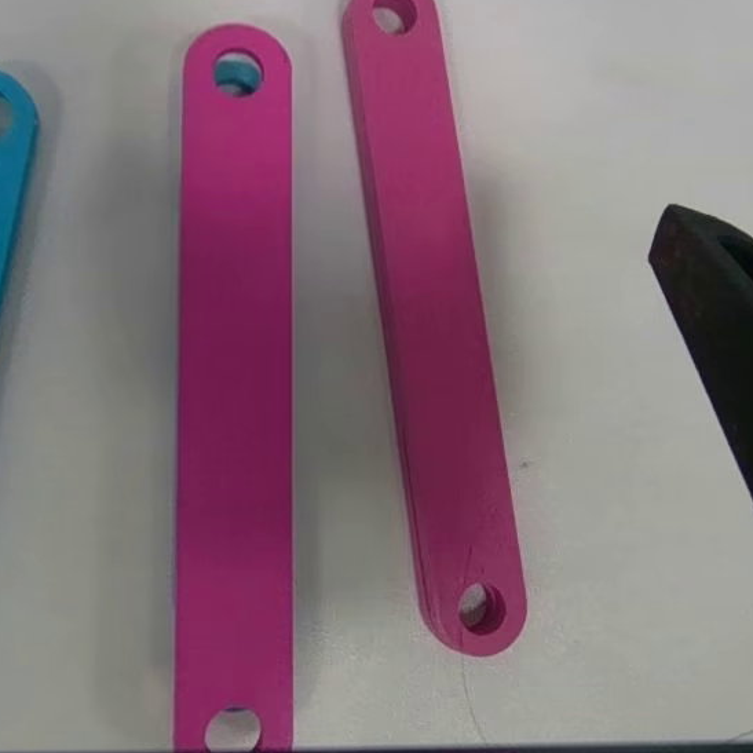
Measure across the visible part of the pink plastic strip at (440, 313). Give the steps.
Real size ≈ 1.9 cm
Edges: (383, 322), (483, 307)
Size in the image = √((483 − 383)² + (322 − 307)²) = 101 px
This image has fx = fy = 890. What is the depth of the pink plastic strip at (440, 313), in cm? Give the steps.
Depth = focal length × real size / size in the image = 890 × 1.9 / 101 = 16.7 cm
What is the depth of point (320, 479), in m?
0.166
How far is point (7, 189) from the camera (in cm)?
15.8
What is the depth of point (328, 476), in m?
0.166
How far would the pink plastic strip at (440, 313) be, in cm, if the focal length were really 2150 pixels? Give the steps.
Depth = focal length × real size / size in the image = 2150 × 1.9 / 101 = 40.4 cm
